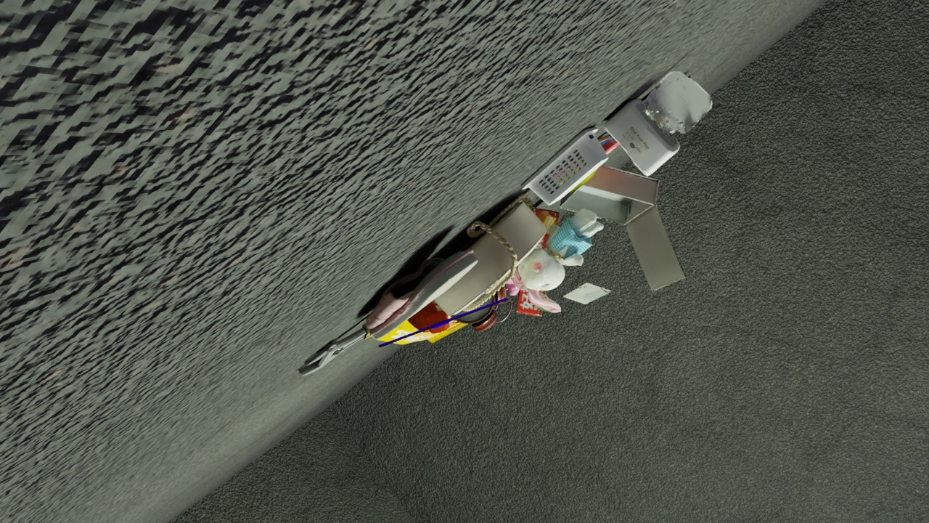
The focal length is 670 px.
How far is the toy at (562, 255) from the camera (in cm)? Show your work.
Edges: (583, 210), (547, 312)
Actual span ~ 18.1 cm
Apparent span = sqrt((583 - 547)**2 + (312 - 210)**2) = 108 px
Depth = focal length * actual span / apparent span = 670 * 18.1 / 108 = 112.3 cm
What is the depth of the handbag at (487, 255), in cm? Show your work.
Edges: (534, 212), (443, 311)
Actual span ~ 21.8 cm
Apparent span = sqrt((534 - 443)**2 + (311 - 212)**2) = 134 px
Depth = focal length * actual span / apparent span = 670 * 21.8 / 134 = 109.0 cm
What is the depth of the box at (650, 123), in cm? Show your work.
Edges: (624, 151), (701, 86)
Actual span ~ 15.3 cm
Apparent span = sqrt((701 - 624)**2 + (151 - 86)**2) = 101 px
Depth = focal length * actual span / apparent span = 670 * 15.3 / 101 = 101.5 cm
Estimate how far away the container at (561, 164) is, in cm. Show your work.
Edges: (528, 190), (599, 129)
Actual span ~ 13.8 cm
Apparent span = sqrt((599 - 528)**2 + (190 - 129)**2) = 94 px
Depth = focal length * actual span / apparent span = 670 * 13.8 / 94 = 98.4 cm
